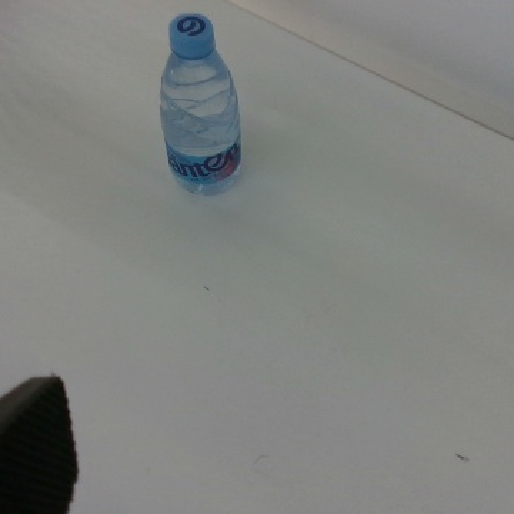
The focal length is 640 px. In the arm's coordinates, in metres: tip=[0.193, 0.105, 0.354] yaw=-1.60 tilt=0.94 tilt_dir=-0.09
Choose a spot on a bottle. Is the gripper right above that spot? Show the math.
Bottle: pixel (204, 106)
Spot straight below the gripper: below the image
Error right in the image ≈ -0.050 m
Error up in the image ≈ 0.344 m
Image right, in the arm's axes = (cos(yaw), sin(yaw)) = (cos(-1.60), sin(-1.60)) = (-0.029, -1.000)
Image up, in the arm's axes = (-sin(yaw), cos(yaw)) = (1.000, -0.029)
Move = error right × image right + error up × image up = -0.050 × (-0.029, -1.000) + 0.344 × (1.000, -0.029) = (0.345, 0.040) m
New position = tip + move = (0.193, 0.105) + (0.345, 0.040) = (0.538, 0.145) m
Distance to move = √(0.345² + 0.040²) = 0.347 m
Lined up (within 0.02 m)? 0.347 ≥ 0.02, so no
